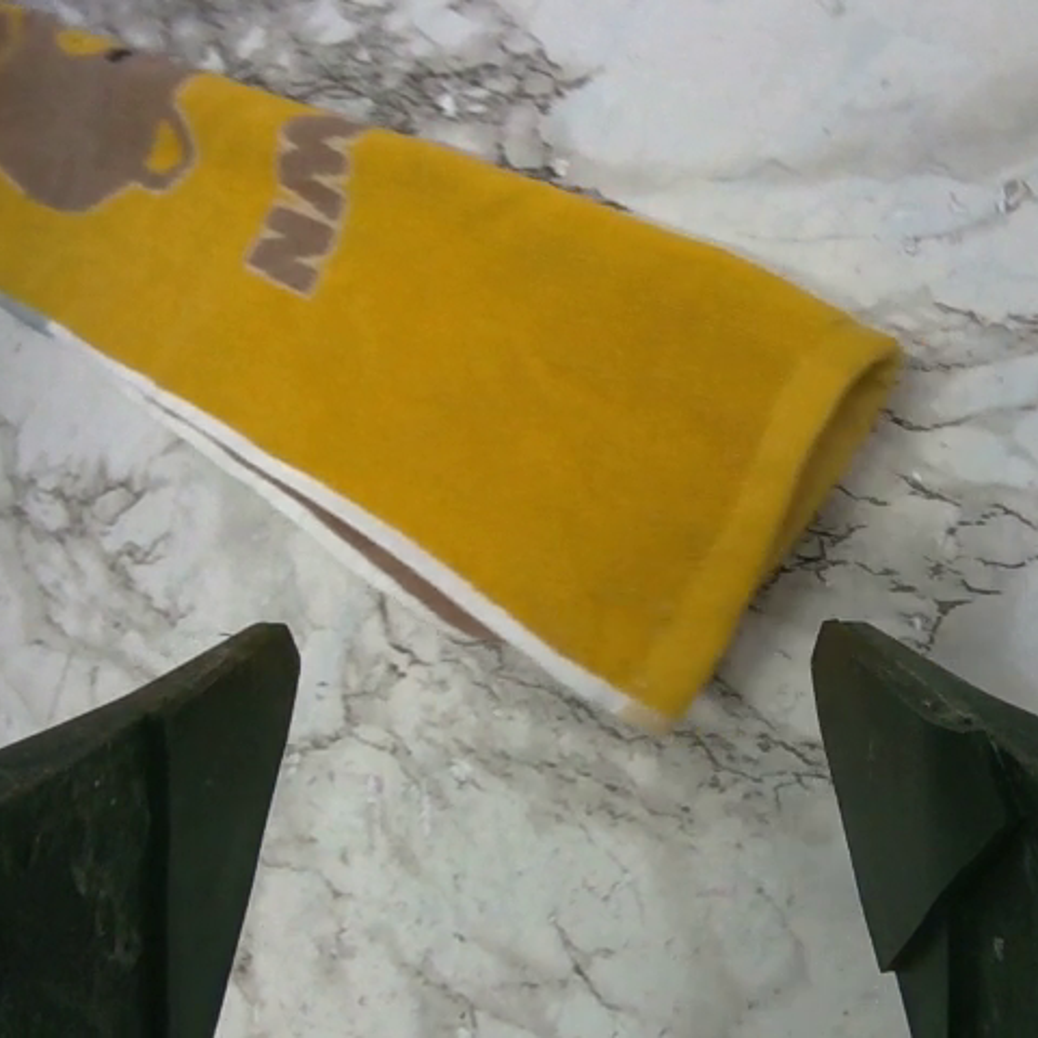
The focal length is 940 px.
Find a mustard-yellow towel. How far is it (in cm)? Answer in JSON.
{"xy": [533, 394], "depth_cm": 26.5}
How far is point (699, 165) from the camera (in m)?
0.263
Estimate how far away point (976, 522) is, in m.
0.217
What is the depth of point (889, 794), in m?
0.115
